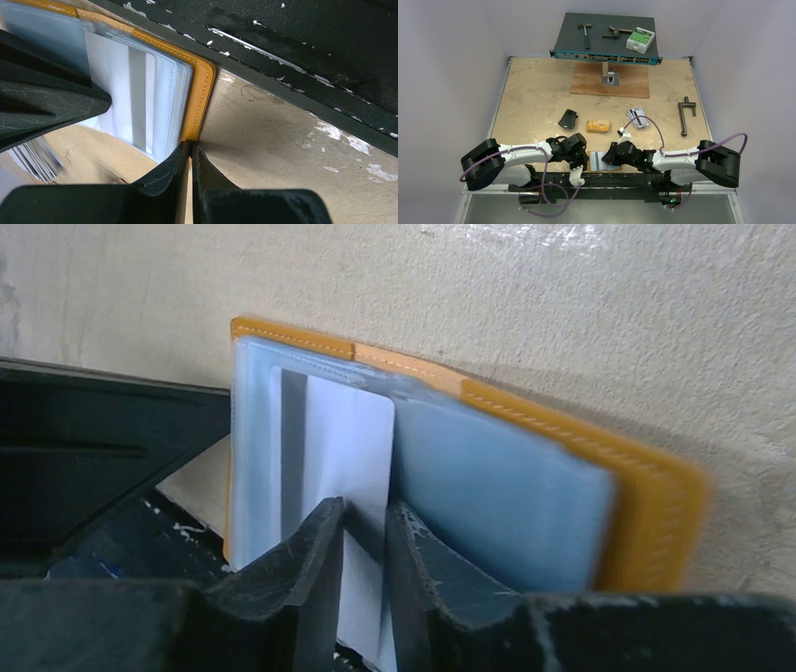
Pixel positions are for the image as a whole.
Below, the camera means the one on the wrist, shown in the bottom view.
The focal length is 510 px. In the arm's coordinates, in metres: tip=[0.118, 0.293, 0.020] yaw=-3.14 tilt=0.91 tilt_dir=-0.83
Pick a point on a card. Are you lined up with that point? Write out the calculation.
Card: pixel (350, 441)
Going straight down, the gripper lands at: (362, 513)
Gap right in the image ≈ -0.004 m
Gap up in the image ≈ 0.022 m
Image right, in the arm's axes = (cos(yaw), sin(yaw)) = (cos(-3.14), sin(-3.14)) = (-1.000, -0.002)
Image up, in the arm's axes = (-sin(yaw), cos(yaw)) = (0.002, -1.000)
Move = gap right × image right + gap up × image up = -0.004 × (-1.000, -0.002) + 0.022 × (0.002, -1.000) = (0.004, -0.022) m
Goal = tip + move = (0.118, 0.293) + (0.004, -0.022) = (0.122, 0.271) m
Length of the move = √(0.004² + (-0.022)²) = 0.022 m
Lined up (within 0.02 m)? 0.022 ≥ 0.02, so no
